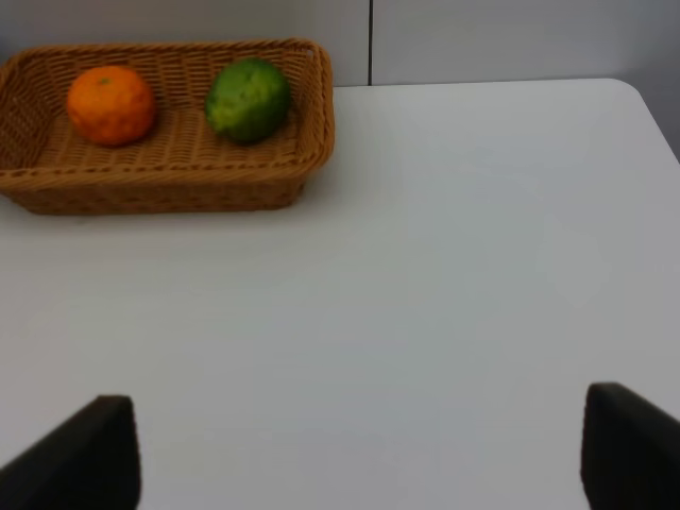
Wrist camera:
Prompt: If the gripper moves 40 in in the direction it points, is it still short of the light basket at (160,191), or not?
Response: no

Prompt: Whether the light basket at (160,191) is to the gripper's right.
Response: no

